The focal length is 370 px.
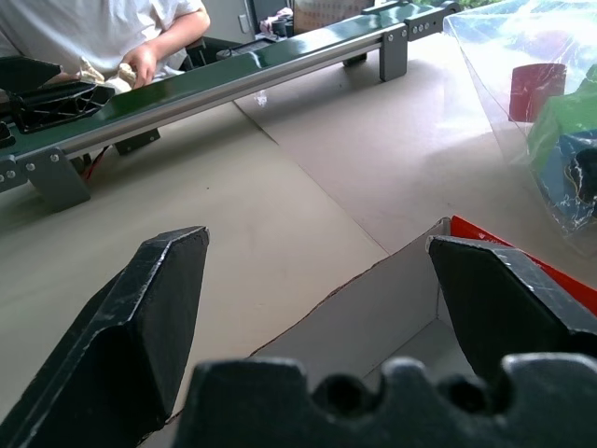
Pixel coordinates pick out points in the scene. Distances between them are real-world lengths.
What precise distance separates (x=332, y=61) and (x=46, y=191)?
35.6 cm

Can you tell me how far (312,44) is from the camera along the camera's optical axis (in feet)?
1.473

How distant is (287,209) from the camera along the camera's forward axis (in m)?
0.333

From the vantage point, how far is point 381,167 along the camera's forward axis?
1.199ft

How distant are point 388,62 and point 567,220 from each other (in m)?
0.337

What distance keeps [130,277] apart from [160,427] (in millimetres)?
29

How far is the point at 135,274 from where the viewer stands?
0.220ft

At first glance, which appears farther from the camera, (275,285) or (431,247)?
(275,285)

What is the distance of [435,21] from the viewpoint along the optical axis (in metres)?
0.510

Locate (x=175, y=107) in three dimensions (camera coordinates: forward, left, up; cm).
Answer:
(39.3, 12.7, 12.1)

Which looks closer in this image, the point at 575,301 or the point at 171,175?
the point at 575,301

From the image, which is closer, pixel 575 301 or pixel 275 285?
pixel 575 301

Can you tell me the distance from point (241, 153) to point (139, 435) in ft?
1.280

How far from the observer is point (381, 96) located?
491 millimetres

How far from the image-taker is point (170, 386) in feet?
0.228

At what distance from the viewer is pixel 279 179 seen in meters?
0.375

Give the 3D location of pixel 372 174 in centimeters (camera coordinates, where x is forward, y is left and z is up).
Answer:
(36.0, -7.6, 4.6)

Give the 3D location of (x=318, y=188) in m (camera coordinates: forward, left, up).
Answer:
(0.354, -0.023, 0.031)

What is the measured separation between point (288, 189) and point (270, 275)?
0.112 metres

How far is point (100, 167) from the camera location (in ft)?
1.544

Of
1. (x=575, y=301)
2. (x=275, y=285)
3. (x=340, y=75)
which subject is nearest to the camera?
(x=575, y=301)

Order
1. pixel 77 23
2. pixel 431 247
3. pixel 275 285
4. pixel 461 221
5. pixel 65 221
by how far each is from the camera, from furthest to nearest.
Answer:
pixel 77 23 → pixel 65 221 → pixel 275 285 → pixel 461 221 → pixel 431 247

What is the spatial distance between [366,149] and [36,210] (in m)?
0.377
